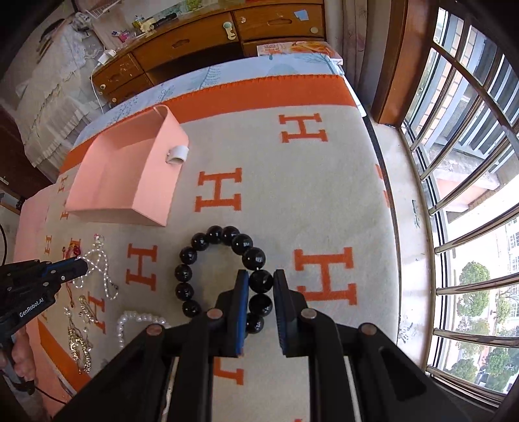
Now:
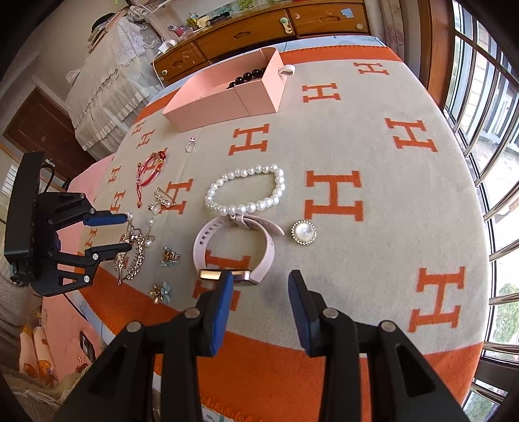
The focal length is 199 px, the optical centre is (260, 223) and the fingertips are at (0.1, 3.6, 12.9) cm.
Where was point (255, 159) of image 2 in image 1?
[147, 300]
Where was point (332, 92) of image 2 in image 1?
[234, 190]
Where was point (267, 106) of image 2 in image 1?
[151, 222]
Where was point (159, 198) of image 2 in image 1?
[84, 311]
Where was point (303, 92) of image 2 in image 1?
[198, 187]
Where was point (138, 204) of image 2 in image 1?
[71, 303]
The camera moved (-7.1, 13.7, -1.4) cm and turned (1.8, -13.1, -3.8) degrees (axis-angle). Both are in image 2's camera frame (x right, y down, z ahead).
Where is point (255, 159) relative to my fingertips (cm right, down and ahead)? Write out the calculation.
Match in image 1: (147, 300)
Lens distortion: too large to triangulate
Depth by eye ≈ 19.3 cm
Right of the camera ≈ -0.5 cm
Down from the camera ≈ -6.5 cm
Offset = (right, down, depth) − fingertips = (-0.5, -6.5, 19.3) − (0.1, 3.6, 12.9) = (-0.6, -10.1, 6.4) cm
Would the fingertips close on that exact spot? no
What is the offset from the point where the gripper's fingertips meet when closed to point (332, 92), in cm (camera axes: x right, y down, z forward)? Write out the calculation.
Match in image 1: (234, 190)
Lens distortion: too large to triangulate
Depth by eye ≈ 19.4 cm
Right of the camera ≈ 9.0 cm
Down from the camera ≈ -16.3 cm
Offset = (right, down, depth) − fingertips = (9.0, -16.3, 19.4) − (0.1, 3.6, 12.9) = (8.9, -19.9, 6.5) cm
Would the fingertips close on that exact spot? no
